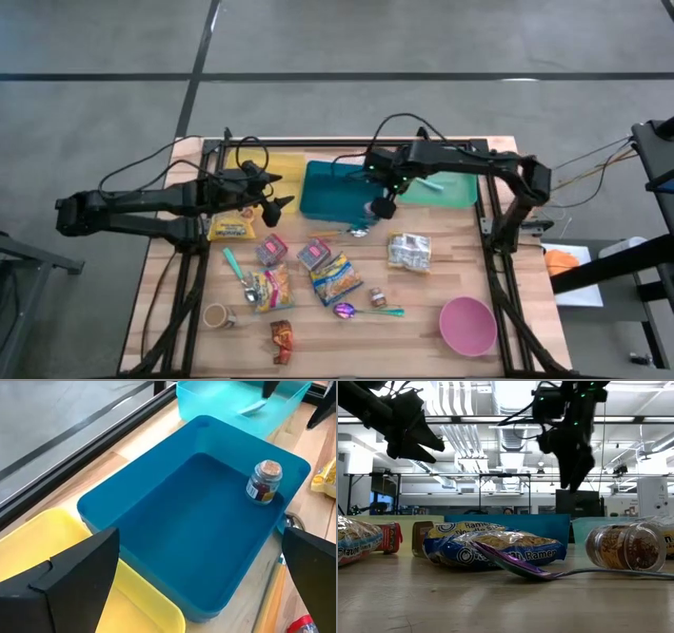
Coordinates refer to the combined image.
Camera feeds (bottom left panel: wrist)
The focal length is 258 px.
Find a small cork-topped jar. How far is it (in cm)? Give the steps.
Location: (264, 482)
Edges: (254, 503), (274, 461)
Size in the image = sqrt((274 - 254)^2 + (503 - 461)^2) = 47 px
Real size: about 6.6 cm
Depth = focal length * real size / size in the image = 258 * 6.6 / 47 = 36.2 cm
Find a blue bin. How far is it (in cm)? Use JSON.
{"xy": [186, 518], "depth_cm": 35.6}
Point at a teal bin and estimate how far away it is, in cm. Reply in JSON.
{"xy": [245, 391], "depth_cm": 61.4}
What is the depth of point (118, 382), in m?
2.548
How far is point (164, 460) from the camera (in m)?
0.383
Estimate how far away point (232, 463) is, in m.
0.423
